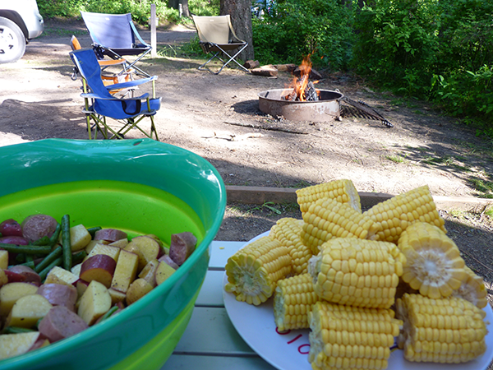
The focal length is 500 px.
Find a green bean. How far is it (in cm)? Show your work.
Pixel: (66, 242)
Edges: (65, 215), (69, 270)
Apparent size = √((69 - 65)² + (270 - 215)²) = 55 px
Physical size ≈ 5.2 cm
Distance from the camera = focal length × physical size / apparent size = 500 × 5.2 / 55 = 47.3 cm
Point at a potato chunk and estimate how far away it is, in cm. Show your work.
Pixel: (28, 311)
Edges: (5, 325), (48, 300)
Apparent size = √((48 - 5)² + (325 - 300)²) = 50 px
Physical size ≈ 3.5 cm
Distance from the camera = focal length × physical size / apparent size = 500 × 3.5 / 50 = 35.0 cm
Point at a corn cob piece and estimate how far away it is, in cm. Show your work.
Pixel: (357, 272)
Edges: (308, 270), (401, 274)
Apparent size = √((401 - 308)² + (274 - 270)²) = 93 px
Physical size ≈ 7.3 cm
Distance from the camera = focal length × physical size / apparent size = 500 × 7.3 / 93 = 39.2 cm
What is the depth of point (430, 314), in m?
0.398
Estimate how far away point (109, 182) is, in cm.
49.5
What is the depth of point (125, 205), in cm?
49.7
